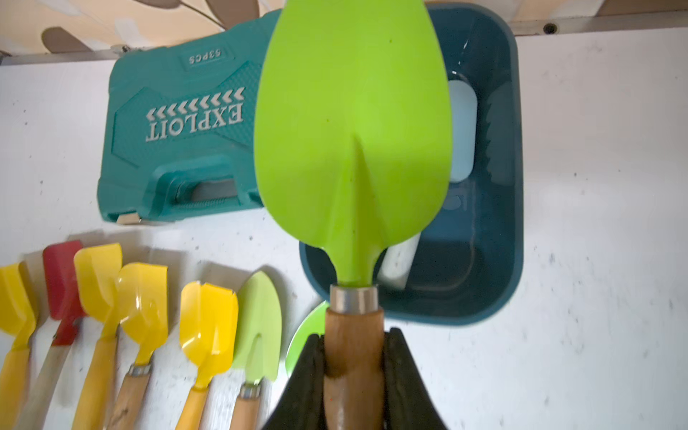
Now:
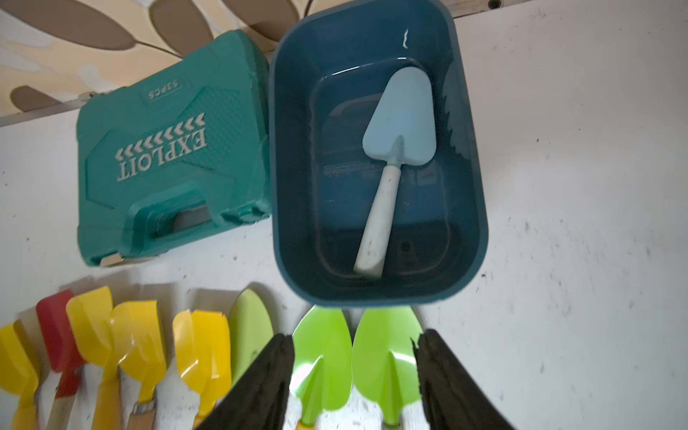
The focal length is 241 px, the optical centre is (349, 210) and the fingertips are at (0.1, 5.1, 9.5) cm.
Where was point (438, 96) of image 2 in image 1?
[482, 116]
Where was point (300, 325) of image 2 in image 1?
[310, 317]
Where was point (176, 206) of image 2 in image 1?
[201, 176]
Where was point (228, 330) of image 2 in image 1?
[237, 309]
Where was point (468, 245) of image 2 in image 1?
[493, 272]
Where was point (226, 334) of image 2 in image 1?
[234, 312]
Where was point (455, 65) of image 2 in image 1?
[510, 86]
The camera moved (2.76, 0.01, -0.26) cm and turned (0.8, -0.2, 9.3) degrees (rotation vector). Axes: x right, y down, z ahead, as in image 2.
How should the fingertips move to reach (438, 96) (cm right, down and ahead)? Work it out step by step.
Same point in image 1: (482, 116)
Lens distortion: small, but non-square pixels can throw off triangulation
Estimated depth ≈ 24.7 cm
Right of the camera ≈ 9.1 cm
Down from the camera ≈ -10.9 cm
From the fingertips = (right, down, depth) − fingertips = (9.1, -10.9, 24.7) − (0.1, 5.1, 9.5) = (9.0, -16.0, 15.2) cm
Between the fingers? no
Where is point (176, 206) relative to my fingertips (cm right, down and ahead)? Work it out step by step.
Same point in image 1: (201, 176)
Lens distortion: small
Corrected for the turn = (201, 176) rotated by (-0.8, 0.2, -9.3) degrees = (199, 204)
Parallax in x = 199 − 176 = 23 px
Pixels from centre = 199 − 349 = -150 px
Depth = (focal length × move right − pixels from centre × move ahead) ÷ parallax = (241 × 2.76 − (-150) × (-0.26)) ÷ 23 = (665.16 − 39) ÷ 23 = 626.16 ÷ 23 = 27.2 cm
Right of the camera = (x − centre x) × depth ÷ focal length = (176 − 349) × 27.2 ÷ 241 = -19.5 cm
Down from the camera = (y − centre y) × depth ÷ focal length = (206 − 210) × 27.2 ÷ 241 = -0.5 cm
From the fingertips = (right, down, depth) − fingertips = (-19.5, -0.5, 27.2) − (0.1, 5.1, 9.5) = (-19.6, -5.6, 17.7) cm
Between the fingers? no
